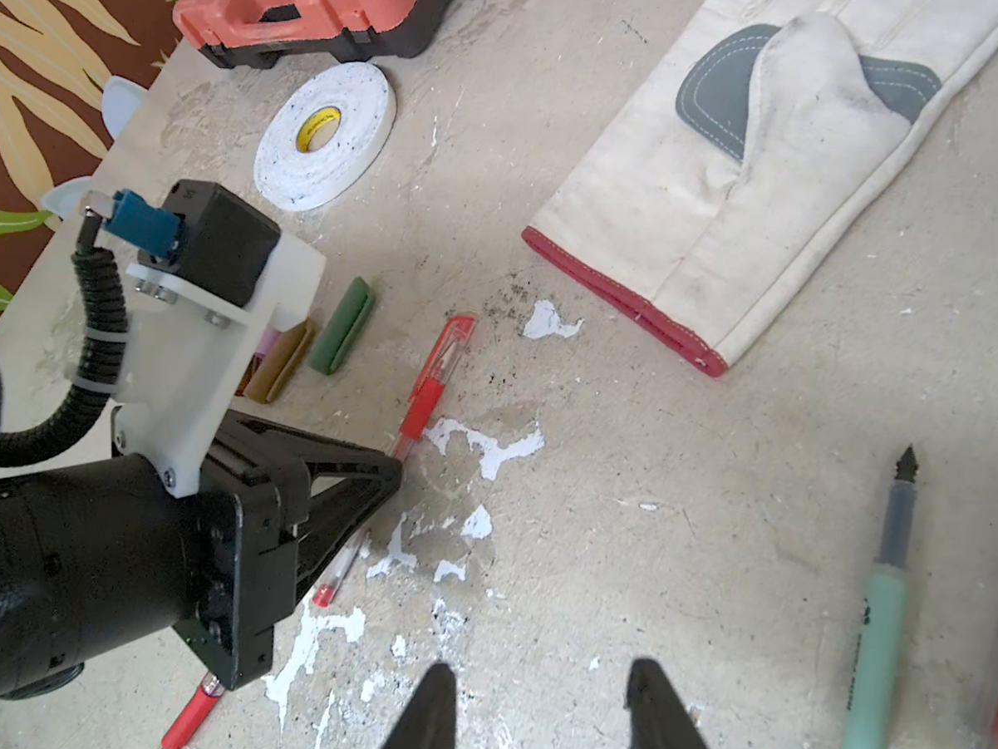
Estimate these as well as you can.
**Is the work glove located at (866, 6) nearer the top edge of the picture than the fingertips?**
yes

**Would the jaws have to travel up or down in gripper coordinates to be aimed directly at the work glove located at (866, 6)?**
up

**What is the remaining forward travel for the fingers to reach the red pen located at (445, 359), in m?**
0.201 m

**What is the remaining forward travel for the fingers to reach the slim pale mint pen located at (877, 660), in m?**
0.054 m

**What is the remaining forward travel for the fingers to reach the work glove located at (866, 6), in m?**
0.242 m

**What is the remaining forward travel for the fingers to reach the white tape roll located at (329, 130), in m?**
0.390 m

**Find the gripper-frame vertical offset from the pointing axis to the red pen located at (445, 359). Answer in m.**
0.037 m down

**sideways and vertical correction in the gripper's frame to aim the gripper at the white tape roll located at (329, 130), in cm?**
14.8 cm to the left and 5.1 cm up

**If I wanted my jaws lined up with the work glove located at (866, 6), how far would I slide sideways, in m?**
0.157 m to the right

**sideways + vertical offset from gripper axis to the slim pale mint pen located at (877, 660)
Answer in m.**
0.107 m to the right and 0.063 m down

